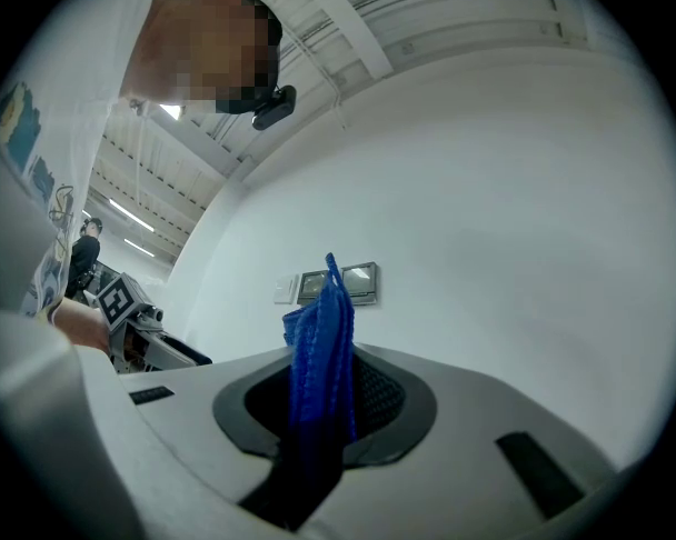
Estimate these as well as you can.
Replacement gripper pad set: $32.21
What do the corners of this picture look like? Dark and rounded, like a fisheye view
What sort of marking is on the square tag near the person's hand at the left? A black-and-white square code pattern
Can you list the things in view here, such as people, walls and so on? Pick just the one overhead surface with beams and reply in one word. Ceiling
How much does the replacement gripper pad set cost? The replacement gripper pad set costs $32.21.
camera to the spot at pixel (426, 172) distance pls 36.9 cm
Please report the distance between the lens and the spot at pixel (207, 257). 126.5 cm
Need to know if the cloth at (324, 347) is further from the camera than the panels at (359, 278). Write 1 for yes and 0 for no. 0
